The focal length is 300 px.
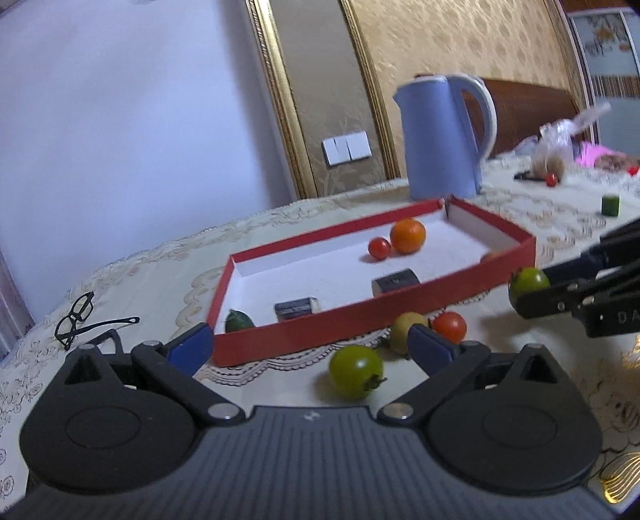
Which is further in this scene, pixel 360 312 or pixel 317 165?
pixel 317 165

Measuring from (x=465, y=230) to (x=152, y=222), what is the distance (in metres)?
0.95

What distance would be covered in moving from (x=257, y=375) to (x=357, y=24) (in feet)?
3.88

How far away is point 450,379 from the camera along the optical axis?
71 mm

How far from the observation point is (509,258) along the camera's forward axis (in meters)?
0.22

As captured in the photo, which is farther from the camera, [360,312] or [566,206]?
[566,206]

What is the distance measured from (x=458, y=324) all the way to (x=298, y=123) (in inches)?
34.55

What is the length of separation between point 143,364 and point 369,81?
1131 millimetres

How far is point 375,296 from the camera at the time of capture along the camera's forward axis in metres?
0.24

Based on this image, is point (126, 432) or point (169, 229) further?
point (169, 229)

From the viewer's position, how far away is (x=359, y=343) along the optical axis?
22.1 cm

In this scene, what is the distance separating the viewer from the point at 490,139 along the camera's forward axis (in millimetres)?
429

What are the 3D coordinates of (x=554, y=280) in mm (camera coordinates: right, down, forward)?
(182, 21, 167)

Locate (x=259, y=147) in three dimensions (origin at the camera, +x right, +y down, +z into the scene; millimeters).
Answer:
(-182, -370, 993)

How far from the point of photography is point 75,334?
305 mm

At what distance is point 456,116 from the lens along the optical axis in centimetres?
44.8

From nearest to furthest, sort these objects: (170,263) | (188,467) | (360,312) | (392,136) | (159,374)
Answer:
(188,467) < (159,374) < (360,312) < (170,263) < (392,136)

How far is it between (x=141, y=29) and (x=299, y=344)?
3.859ft

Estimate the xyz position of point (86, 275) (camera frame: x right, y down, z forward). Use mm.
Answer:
(-835, 82, 871)

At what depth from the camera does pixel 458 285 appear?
0.22 metres

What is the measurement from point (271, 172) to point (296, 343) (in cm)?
89.0

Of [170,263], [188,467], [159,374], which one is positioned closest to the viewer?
[188,467]

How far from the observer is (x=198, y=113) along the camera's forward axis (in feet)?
2.92
